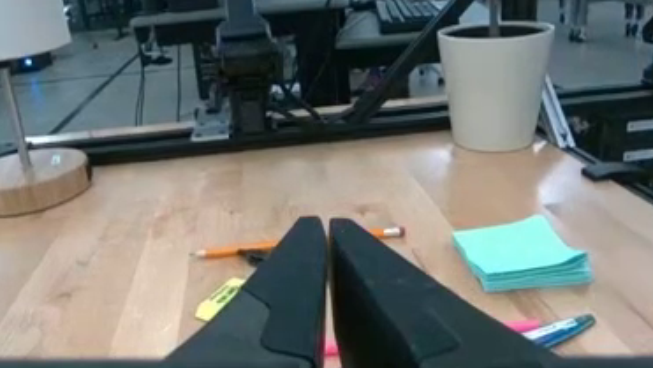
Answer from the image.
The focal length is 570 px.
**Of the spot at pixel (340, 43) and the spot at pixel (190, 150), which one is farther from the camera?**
the spot at pixel (340, 43)

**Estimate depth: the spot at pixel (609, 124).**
31.9 in

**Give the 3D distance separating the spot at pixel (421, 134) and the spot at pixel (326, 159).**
5.7 in

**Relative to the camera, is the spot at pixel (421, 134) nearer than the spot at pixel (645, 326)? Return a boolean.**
false

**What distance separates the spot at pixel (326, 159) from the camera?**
27.6 in

